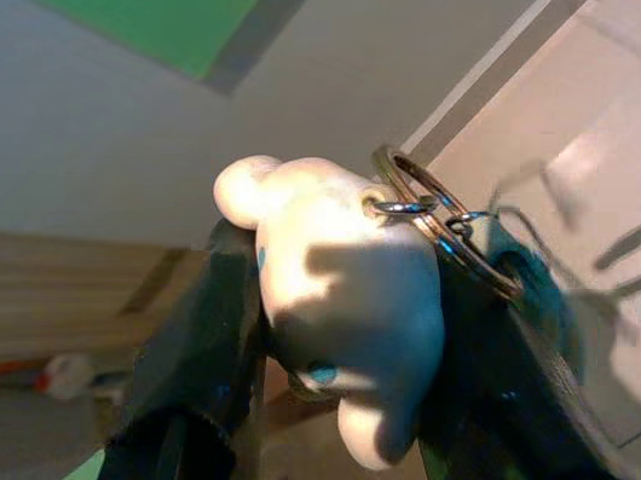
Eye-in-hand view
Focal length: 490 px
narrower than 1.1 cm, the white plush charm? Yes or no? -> no
